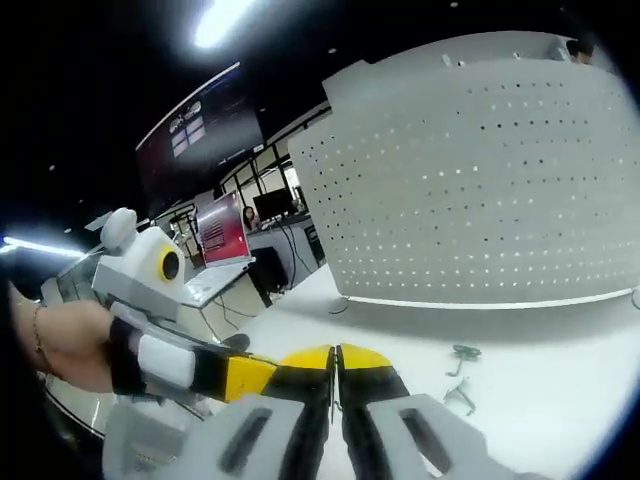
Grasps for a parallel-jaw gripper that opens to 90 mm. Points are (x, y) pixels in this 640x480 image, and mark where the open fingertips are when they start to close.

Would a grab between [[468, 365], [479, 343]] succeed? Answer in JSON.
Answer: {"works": true}

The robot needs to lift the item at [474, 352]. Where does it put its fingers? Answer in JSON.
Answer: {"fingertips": [[460, 363], [472, 342]]}

